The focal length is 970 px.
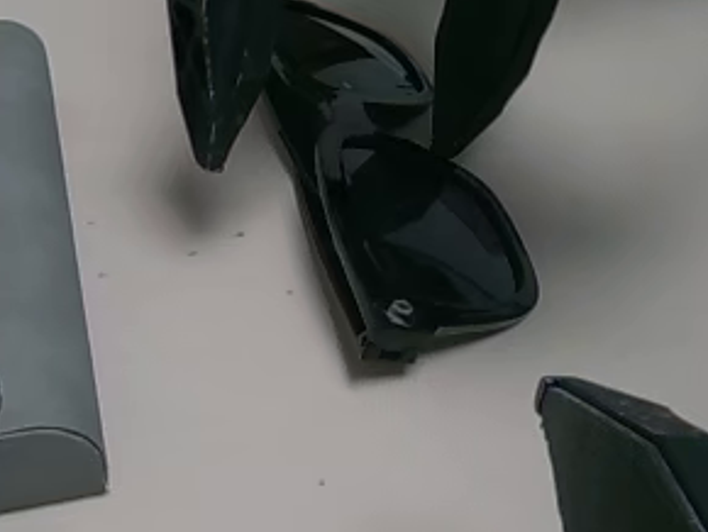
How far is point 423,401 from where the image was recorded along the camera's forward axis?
0.684 feet

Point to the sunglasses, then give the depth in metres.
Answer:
(394,203), 0.236 metres

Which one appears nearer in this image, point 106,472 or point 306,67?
point 106,472

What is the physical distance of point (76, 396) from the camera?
183mm

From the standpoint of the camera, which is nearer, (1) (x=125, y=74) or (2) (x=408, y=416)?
(2) (x=408, y=416)

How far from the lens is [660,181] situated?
264mm

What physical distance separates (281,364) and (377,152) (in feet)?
0.210

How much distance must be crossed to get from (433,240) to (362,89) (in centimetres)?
6.8

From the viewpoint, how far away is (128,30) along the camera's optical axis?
1.047 feet

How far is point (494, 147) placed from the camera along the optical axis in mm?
273

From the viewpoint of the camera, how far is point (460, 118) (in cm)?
24.7

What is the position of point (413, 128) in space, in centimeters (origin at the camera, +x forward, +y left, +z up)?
(26.5, -1.5, 3.6)

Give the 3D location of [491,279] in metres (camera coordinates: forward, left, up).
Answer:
(0.228, -0.031, -0.003)

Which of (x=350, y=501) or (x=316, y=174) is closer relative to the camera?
(x=350, y=501)

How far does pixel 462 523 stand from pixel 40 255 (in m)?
0.105

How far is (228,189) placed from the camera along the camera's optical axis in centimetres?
25.9

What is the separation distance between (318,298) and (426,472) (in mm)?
54

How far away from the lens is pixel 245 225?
0.249 metres
